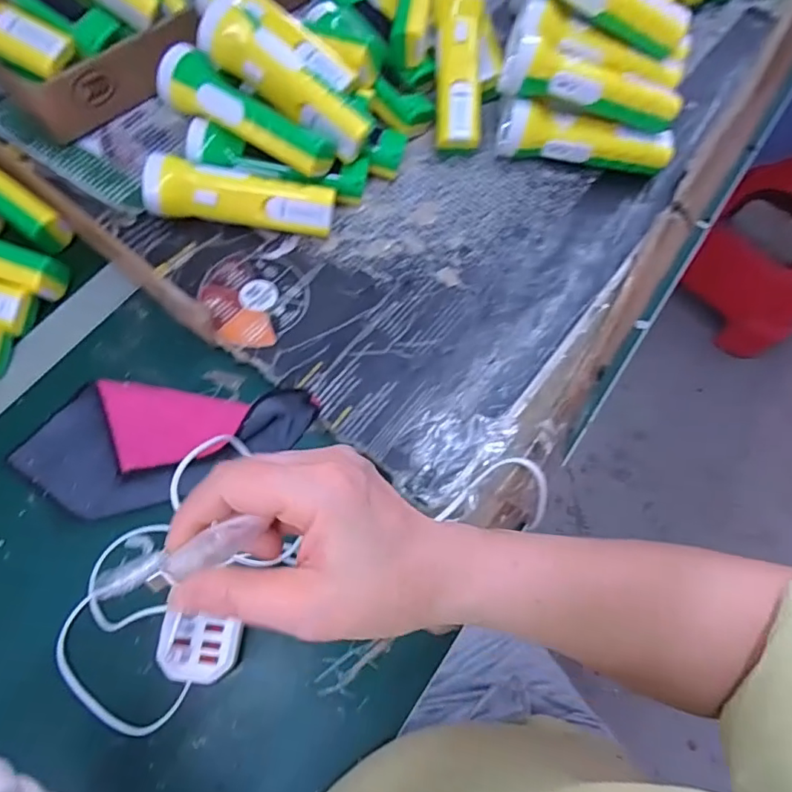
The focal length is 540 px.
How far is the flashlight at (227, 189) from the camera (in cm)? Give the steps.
Edges: (141, 179), (333, 217)
Real size ≈ 18.0 cm
Apparent size = √((333 - 141)² + (217 - 179)²) = 196 px
Depth = focal length × real size / apparent size = 540 × 18.0 / 196 = 49.6 cm
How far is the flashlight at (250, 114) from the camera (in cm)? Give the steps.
Edges: (161, 60), (326, 175)
Real size ≈ 18.1 cm
Apparent size = √((326 - 161)² + (175 - 60)²) = 201 px
Depth = focal length × real size / apparent size = 540 × 18.1 / 201 = 48.6 cm
